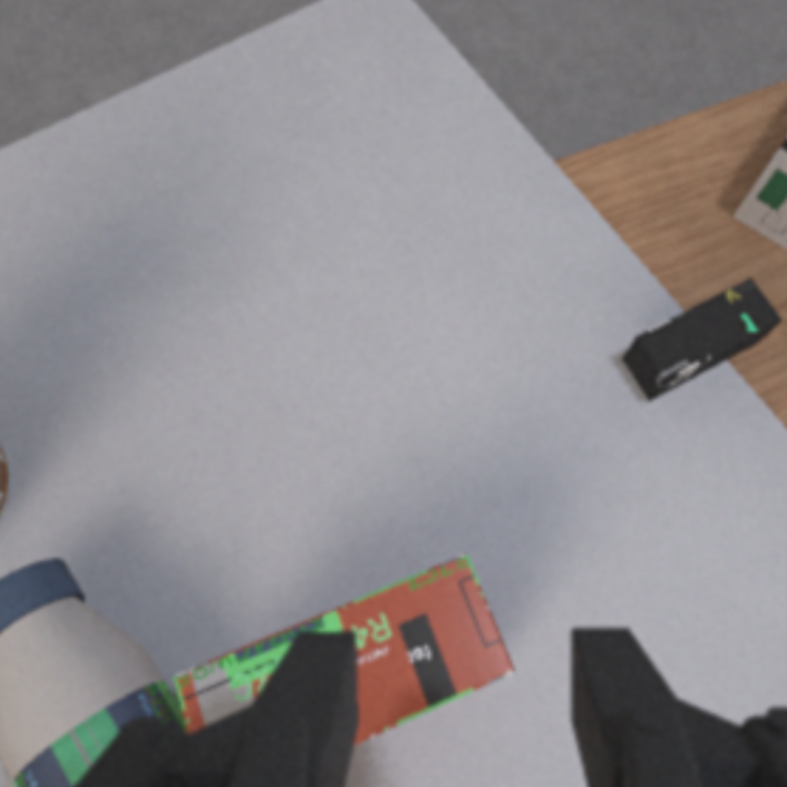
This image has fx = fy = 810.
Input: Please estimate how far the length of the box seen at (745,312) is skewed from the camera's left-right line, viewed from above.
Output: Roughly 27 deg.
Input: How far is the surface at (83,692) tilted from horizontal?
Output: Roughly 22 deg.
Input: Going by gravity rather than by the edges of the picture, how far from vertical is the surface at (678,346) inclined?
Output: Roughly 90 deg.
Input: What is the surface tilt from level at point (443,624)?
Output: Roughly 0 deg.
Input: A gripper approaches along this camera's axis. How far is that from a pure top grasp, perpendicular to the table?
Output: Roughly 20 deg.
